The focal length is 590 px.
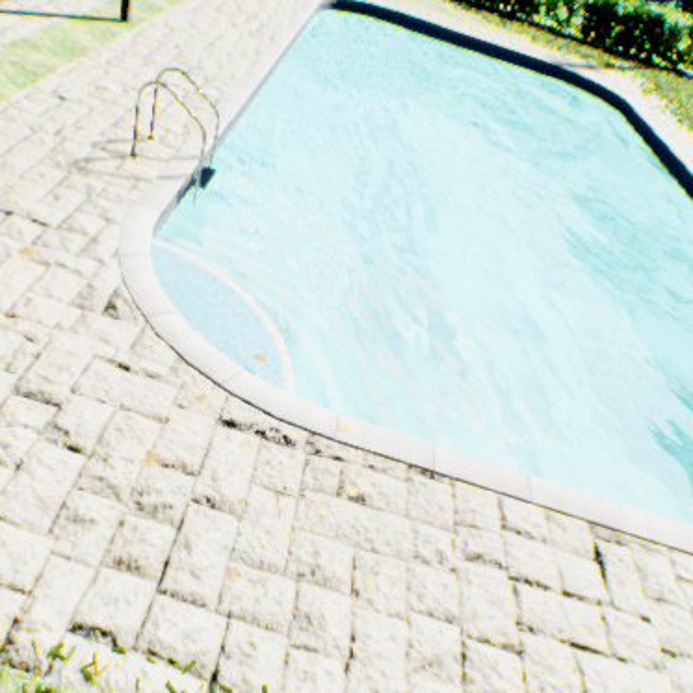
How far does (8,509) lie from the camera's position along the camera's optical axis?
335 cm

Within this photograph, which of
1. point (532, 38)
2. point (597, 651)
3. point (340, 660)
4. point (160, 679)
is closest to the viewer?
point (160, 679)

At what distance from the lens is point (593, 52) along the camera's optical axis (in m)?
26.9

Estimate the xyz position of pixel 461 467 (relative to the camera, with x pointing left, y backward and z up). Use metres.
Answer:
(-0.92, -5.02, -1.02)

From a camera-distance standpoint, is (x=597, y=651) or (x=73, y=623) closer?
(x=73, y=623)

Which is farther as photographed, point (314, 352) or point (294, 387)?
point (314, 352)

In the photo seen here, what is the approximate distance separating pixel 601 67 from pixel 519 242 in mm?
11938

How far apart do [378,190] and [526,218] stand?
471cm

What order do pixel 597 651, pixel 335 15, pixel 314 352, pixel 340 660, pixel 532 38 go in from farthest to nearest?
pixel 532 38, pixel 335 15, pixel 314 352, pixel 597 651, pixel 340 660

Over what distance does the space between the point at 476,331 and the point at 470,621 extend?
802 centimetres

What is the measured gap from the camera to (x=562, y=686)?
150 inches

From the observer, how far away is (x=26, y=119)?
739 cm

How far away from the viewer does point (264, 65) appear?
12074mm

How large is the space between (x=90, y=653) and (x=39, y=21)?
1113cm

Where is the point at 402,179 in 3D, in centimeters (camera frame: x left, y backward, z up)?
(-141, -1756, 454)

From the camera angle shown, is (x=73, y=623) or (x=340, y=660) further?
(x=340, y=660)

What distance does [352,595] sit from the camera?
3759mm

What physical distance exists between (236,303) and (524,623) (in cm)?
379

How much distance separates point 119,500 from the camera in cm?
368

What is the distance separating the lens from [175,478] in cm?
397

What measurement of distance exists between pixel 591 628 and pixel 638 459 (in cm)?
621

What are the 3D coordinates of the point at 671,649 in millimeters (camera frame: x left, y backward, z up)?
(-2254, -4347, -2155)

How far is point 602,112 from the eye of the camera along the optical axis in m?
21.3
